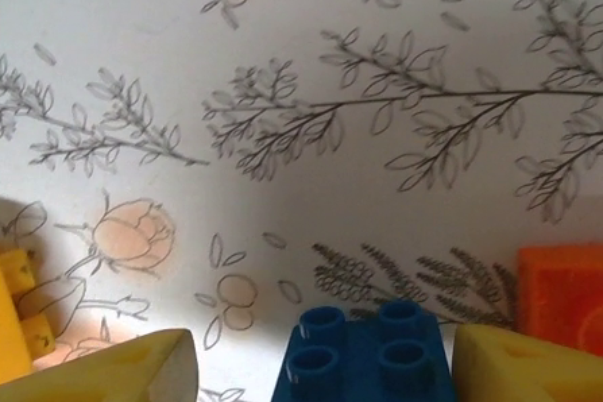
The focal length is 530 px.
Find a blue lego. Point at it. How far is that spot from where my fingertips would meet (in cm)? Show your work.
Where the fingertips would meet: at (325, 351), depth ≈ 9.3 cm
Blue lego: at (363, 397), depth ≈ 8.5 cm
Ahead = object depth - fingertip depth = 8.5 - 9.3 = -0.8 cm
Right of the fingertips ≈ 0.6 cm
Down from the fingertips ≈ 0.4 cm
Total distance = √(ahead² + right² + down²) = √((-0.8)² + 0.6² + 0.4²) = 1.1 cm
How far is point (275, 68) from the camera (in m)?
0.108
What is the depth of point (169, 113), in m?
0.112
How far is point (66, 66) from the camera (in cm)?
11.3
